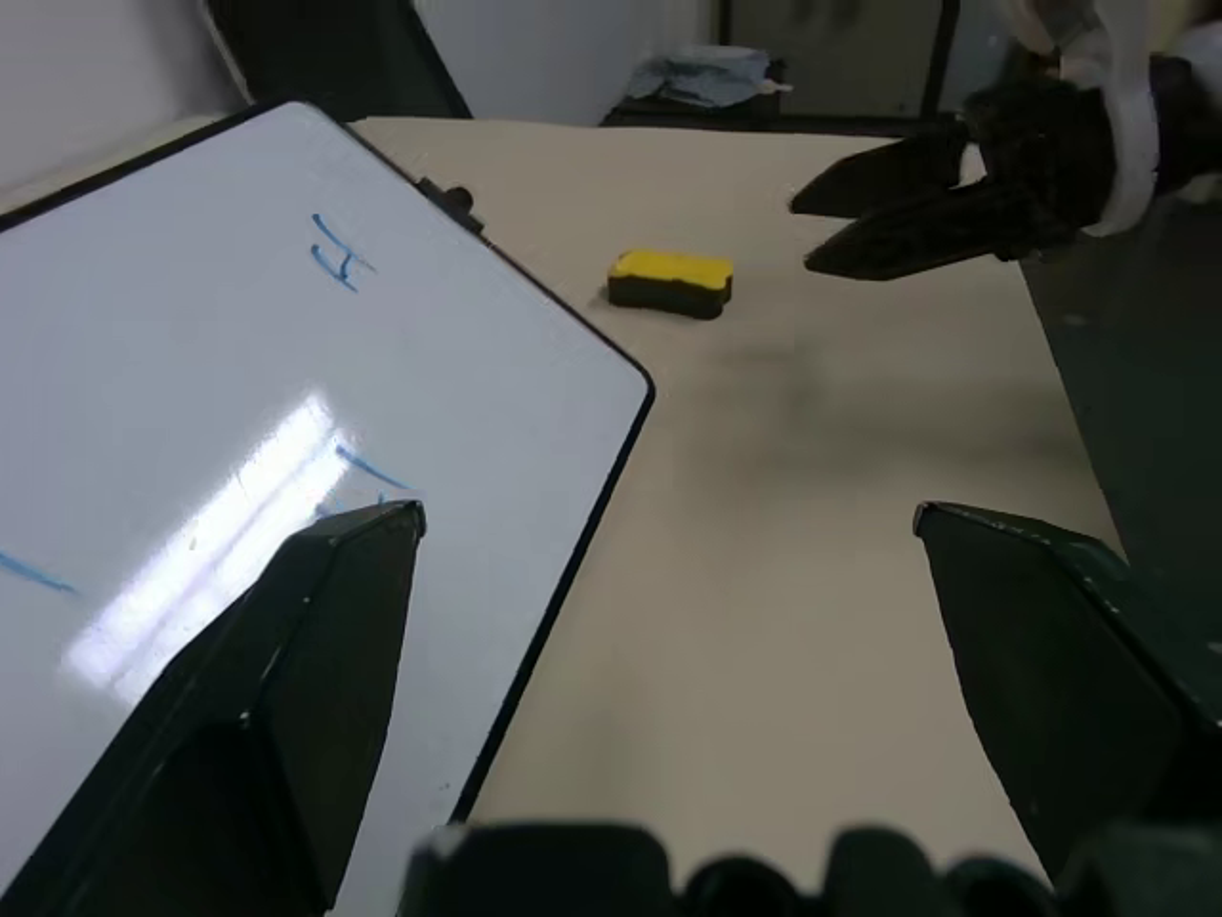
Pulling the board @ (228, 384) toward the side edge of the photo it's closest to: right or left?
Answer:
left
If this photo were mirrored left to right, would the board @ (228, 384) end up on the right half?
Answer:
yes
